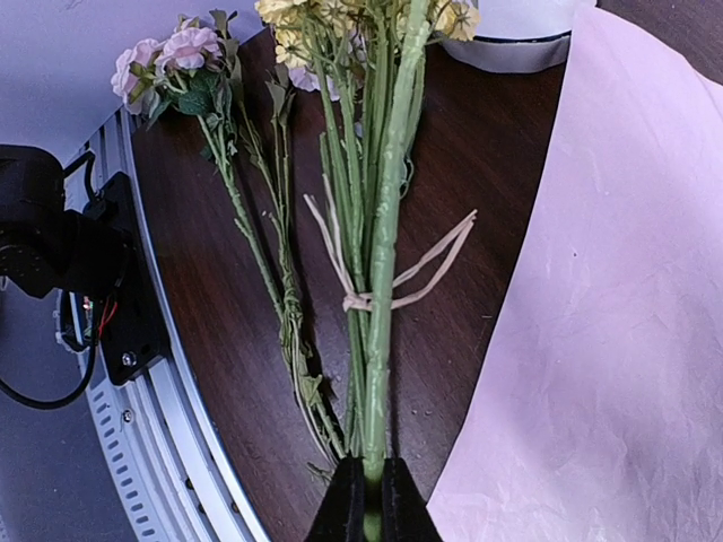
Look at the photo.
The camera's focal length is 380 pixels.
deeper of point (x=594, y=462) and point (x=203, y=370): point (x=203, y=370)
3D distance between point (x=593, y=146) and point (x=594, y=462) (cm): 17.4
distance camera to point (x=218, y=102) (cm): 26.6
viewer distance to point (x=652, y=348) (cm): 16.8
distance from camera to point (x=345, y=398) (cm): 21.1
